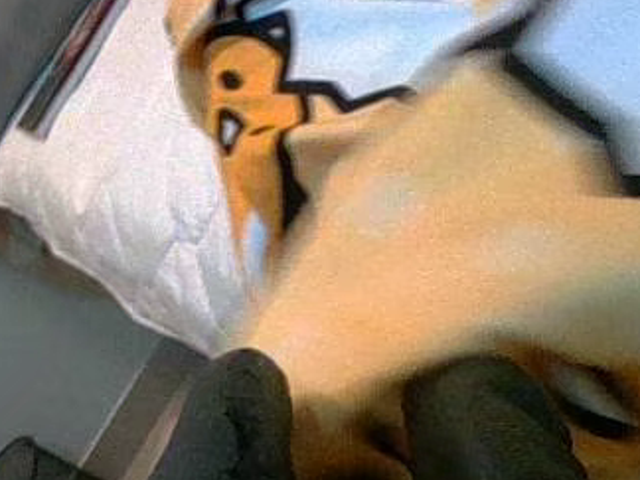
Depth to the point at (303, 66), please.
Answer:
11.6 inches
Where along the depth axis is the point at (601, 93), counting from the camera?
Answer:
4.0 inches
Estimate the distance between the camera and the point at (500, 376).
Answer:
3.2 inches
Okay, the point at (283, 451) versus the point at (74, 99): which one's closer to the camera?
Answer:
the point at (283, 451)
